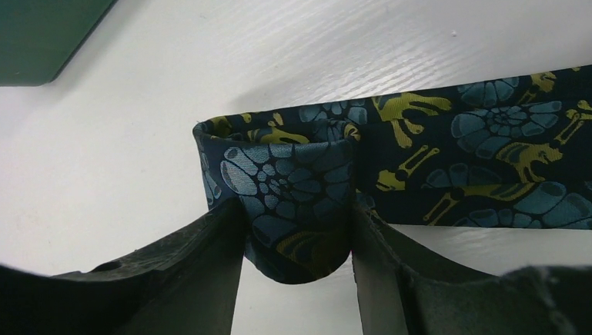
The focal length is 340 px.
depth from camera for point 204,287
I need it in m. ~0.093 meters
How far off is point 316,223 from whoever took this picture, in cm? ~12.8 centimeters
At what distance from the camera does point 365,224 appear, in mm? ~110 millimeters
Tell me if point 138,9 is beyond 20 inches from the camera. No
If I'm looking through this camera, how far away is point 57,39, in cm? ~21.8 centimeters
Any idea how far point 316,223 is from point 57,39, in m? ~0.212 meters
